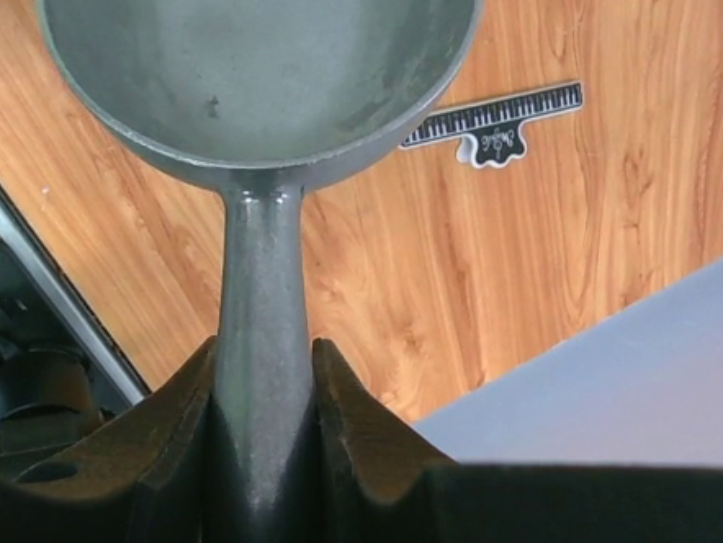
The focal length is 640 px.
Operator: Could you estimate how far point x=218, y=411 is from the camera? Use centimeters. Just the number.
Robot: 10
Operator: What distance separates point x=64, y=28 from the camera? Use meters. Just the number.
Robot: 0.11
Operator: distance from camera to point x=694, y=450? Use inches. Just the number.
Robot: 23
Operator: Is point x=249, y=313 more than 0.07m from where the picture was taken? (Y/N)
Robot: Y
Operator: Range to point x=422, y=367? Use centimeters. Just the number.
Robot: 57
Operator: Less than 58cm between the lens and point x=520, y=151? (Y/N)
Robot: Y
